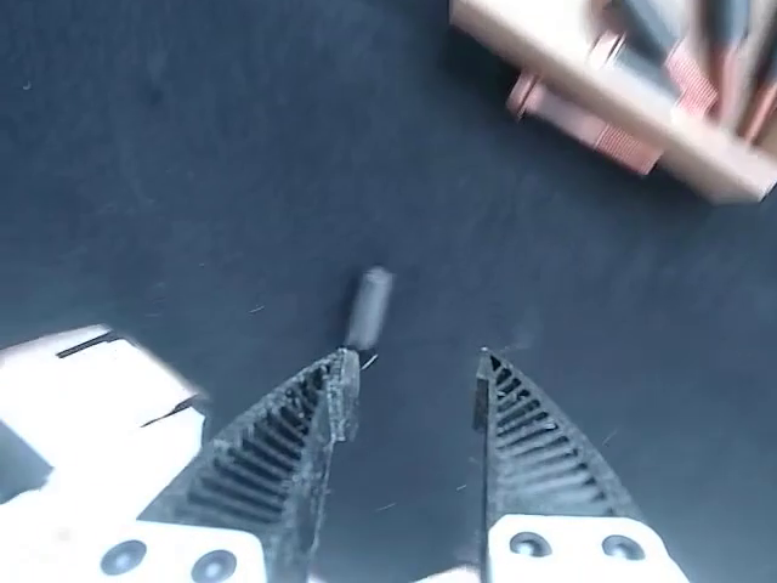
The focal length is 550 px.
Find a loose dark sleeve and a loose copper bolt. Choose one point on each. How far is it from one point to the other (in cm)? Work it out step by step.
Loose dark sleeve: pixel (368, 304), depth ≈ 27.6 cm
Loose copper bolt: pixel (586, 128), depth ≈ 24.9 cm
Difference across the image ≈ 12.8 cm
Depth difference = 27.6 - 24.9 = 2.7 cm
Total distance = √(difference across the image² + depth difference²) = √(12.8² + 2.7²) = 13.1 cm
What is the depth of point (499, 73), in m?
0.256
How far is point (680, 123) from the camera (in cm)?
22.3
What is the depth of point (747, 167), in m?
0.221
